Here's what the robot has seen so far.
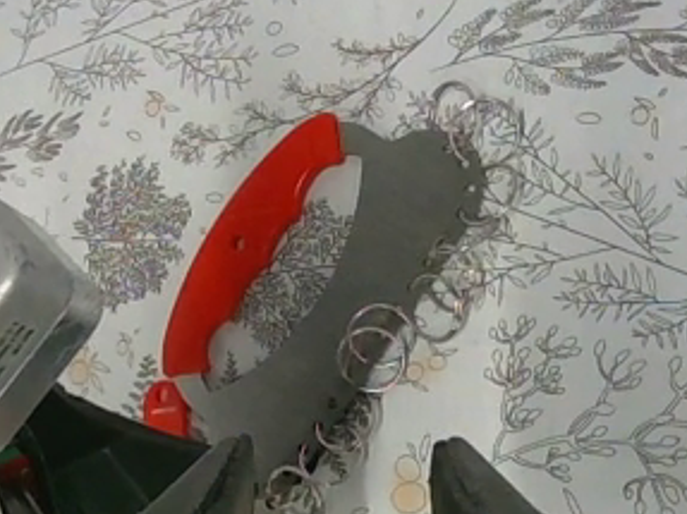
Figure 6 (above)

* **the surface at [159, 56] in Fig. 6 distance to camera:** 40.1 cm
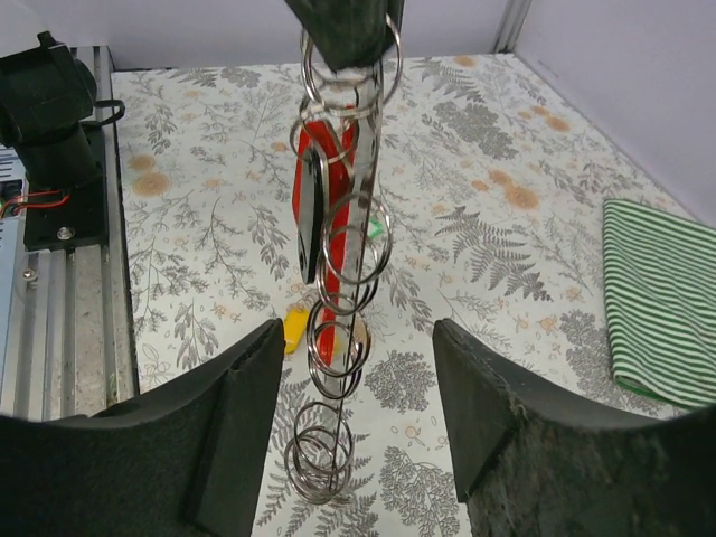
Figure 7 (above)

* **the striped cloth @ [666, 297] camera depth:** 48.4 cm
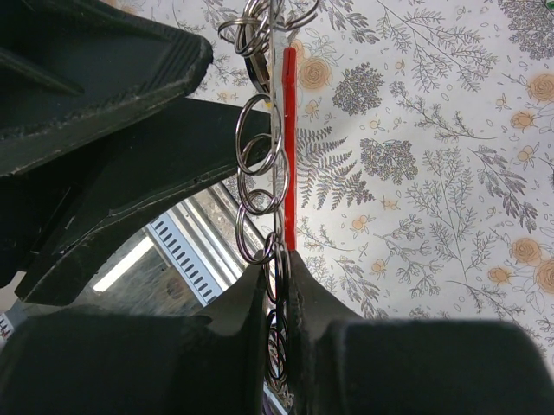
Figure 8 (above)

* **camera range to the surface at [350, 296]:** 42.9 cm
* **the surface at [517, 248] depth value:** 37.7 cm
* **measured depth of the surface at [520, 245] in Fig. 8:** 37.6 cm
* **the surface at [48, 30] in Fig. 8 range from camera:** 9.9 cm
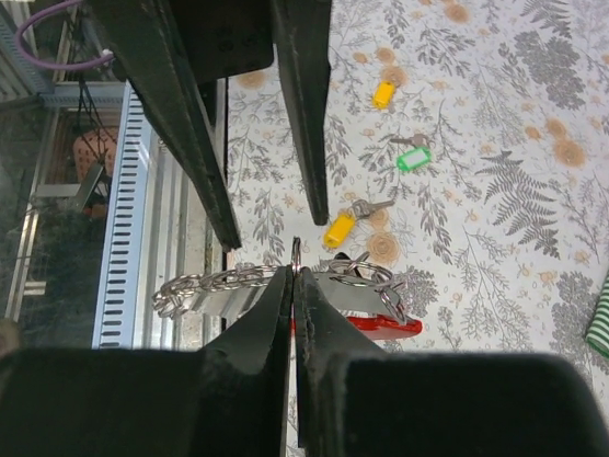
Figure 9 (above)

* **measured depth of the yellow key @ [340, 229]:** 50.4 cm
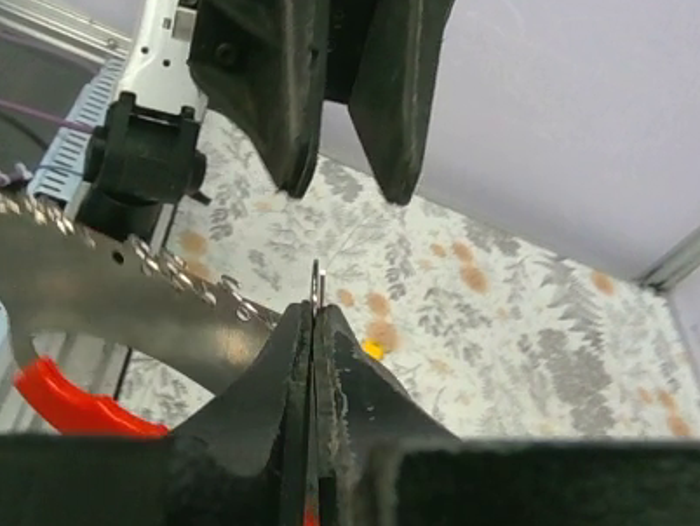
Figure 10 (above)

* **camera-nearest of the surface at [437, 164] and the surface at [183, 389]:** the surface at [183, 389]
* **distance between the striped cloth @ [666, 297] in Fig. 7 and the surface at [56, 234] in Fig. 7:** 64.2 cm
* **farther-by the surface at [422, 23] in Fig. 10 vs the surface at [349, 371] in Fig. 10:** 5.7 cm
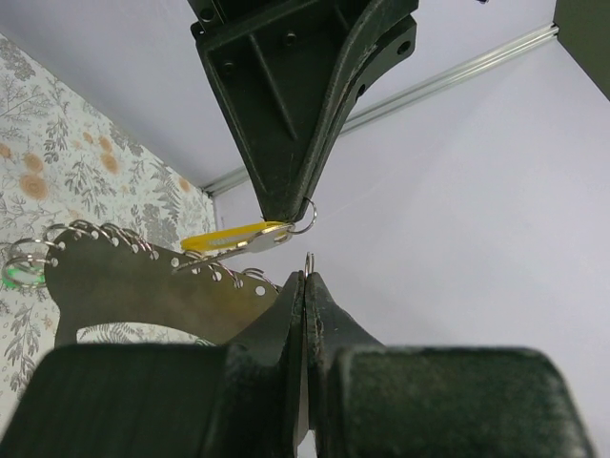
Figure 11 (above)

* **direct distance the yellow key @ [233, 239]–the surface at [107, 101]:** 75.5 cm
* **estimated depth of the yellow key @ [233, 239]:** 15.4 cm
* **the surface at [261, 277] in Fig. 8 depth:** 10.8 cm
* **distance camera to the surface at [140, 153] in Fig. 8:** 12.6 cm
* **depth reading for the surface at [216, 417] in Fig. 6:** 35.5 cm
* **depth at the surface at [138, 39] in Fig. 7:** 66.4 cm
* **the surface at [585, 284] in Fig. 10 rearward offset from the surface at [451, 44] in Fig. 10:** 13.8 cm
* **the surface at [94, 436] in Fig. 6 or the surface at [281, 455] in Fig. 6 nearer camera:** the surface at [94, 436] in Fig. 6
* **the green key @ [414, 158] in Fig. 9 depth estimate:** 56.0 cm
